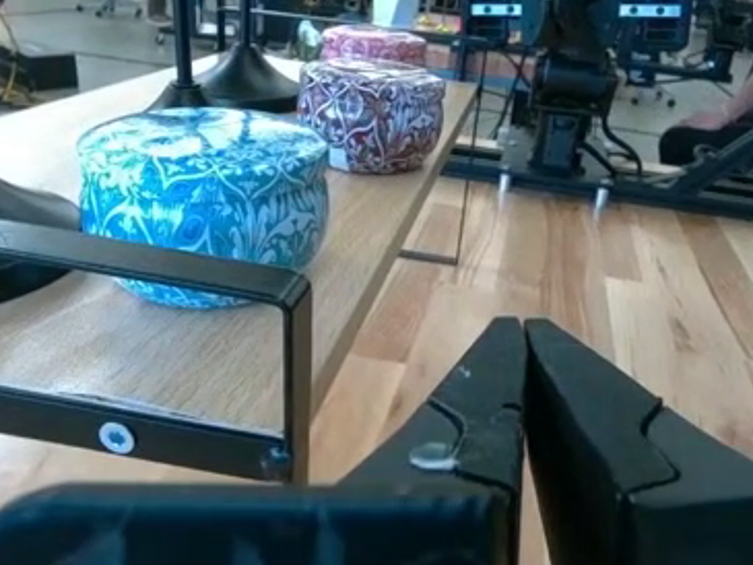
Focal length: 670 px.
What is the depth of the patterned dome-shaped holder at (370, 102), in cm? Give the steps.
True size ≈ 5.9 cm
Opposite edges: (299, 112), (441, 121)
Apparent size = √((441 - 299)² + (121 - 112)²) = 142 px
Distance from the camera = focal length × true size / apparent size = 670 × 5.9 / 142 = 27.8 cm
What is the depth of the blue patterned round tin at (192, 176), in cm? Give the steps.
True size ≈ 6.4 cm
Opposite edges: (79, 159), (326, 198)
Apparent size = √((326 - 79)² + (198 - 159)²) = 250 px
Distance from the camera = focal length × true size / apparent size = 670 × 6.4 / 250 = 17.2 cm
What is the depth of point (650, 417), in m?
0.07
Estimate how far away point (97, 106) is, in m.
0.34
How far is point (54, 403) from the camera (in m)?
0.14
